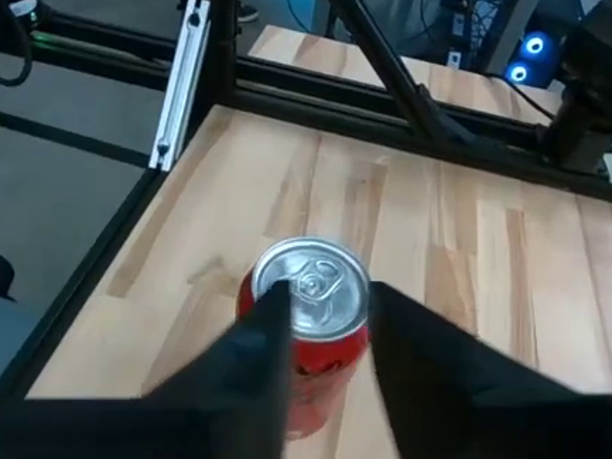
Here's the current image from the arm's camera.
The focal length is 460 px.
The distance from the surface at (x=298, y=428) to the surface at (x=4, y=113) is 74.2 inches.
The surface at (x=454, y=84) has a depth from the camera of 22.2 inches.
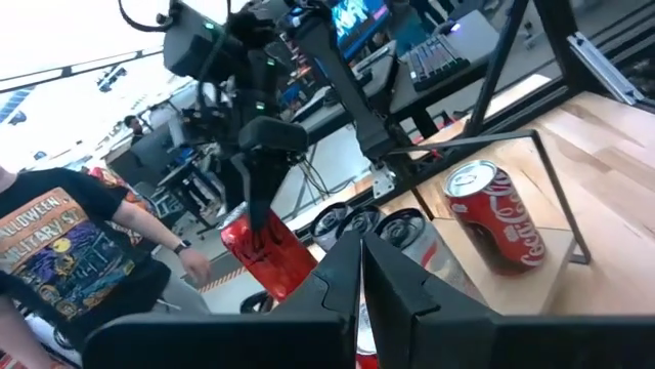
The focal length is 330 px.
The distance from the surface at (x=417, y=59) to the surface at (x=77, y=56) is 145.1 inches.
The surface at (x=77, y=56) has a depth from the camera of 129.6 inches.
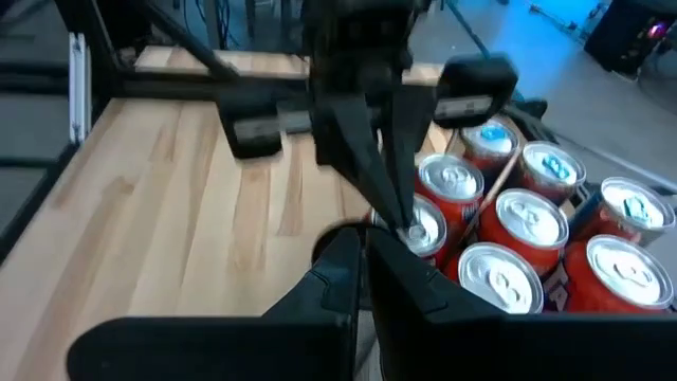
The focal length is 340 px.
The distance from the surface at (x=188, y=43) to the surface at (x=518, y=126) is 23.5 inches.
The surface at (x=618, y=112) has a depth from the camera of 97.2 inches.
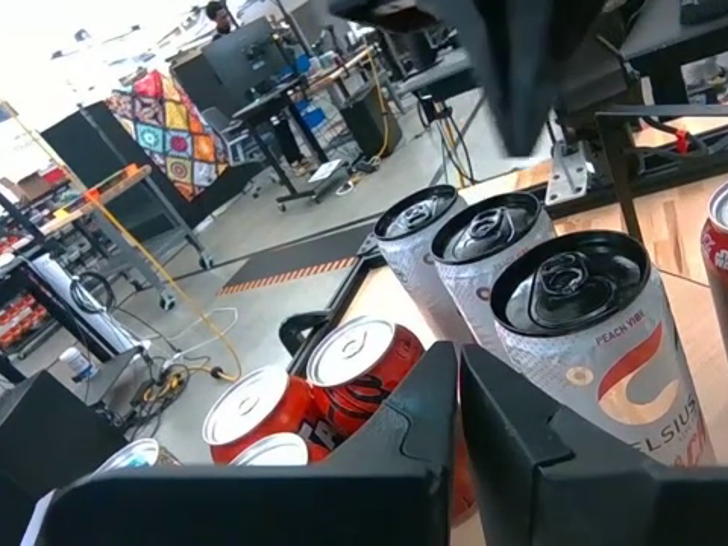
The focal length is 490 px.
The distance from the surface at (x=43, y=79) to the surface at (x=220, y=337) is 129.2 inches.
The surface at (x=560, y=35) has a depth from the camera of 7.3 inches.
